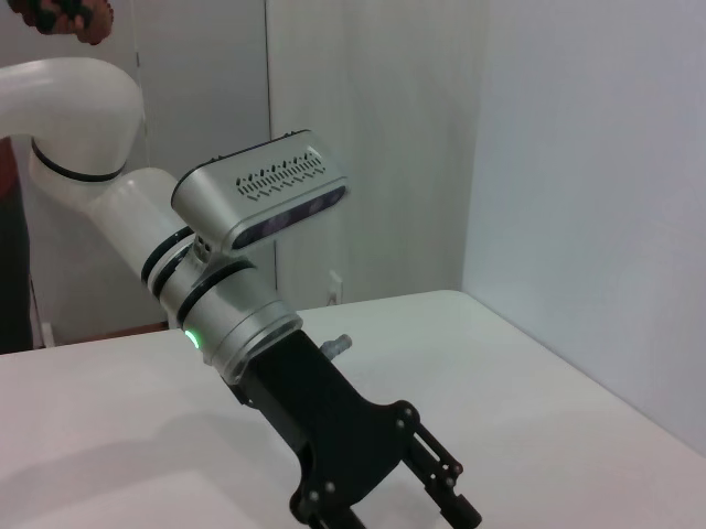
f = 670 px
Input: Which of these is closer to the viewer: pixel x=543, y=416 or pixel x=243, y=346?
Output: pixel x=243, y=346
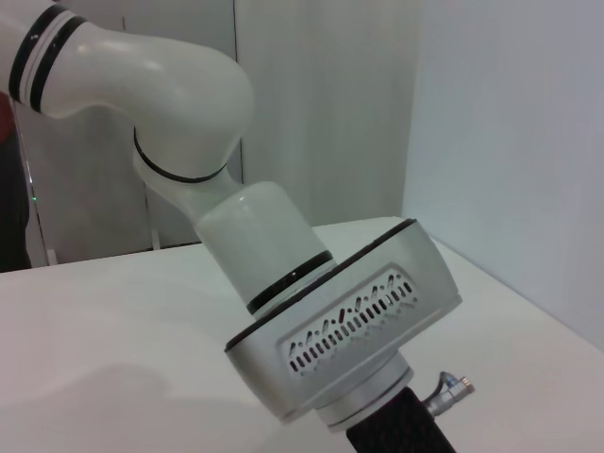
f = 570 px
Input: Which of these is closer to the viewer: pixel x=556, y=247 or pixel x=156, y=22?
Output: pixel x=556, y=247
